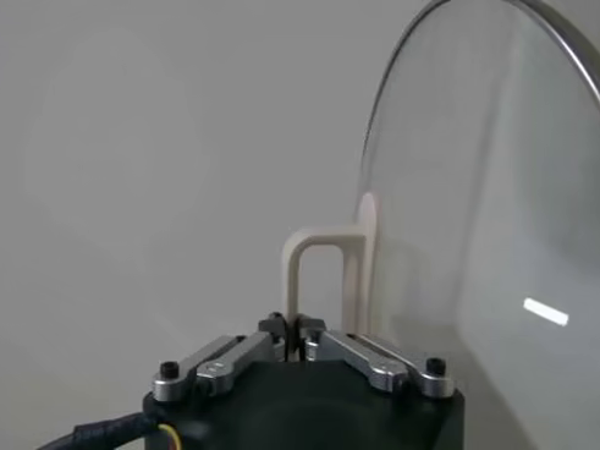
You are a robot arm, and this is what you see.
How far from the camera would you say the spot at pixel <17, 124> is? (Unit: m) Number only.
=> 0.561
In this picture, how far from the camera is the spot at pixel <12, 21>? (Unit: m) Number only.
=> 0.526
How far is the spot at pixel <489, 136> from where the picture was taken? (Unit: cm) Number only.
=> 52.1
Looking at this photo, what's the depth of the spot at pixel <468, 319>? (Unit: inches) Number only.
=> 21.1
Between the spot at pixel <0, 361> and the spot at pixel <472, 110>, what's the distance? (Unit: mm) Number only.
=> 853
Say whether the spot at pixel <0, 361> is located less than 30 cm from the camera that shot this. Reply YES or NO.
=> NO
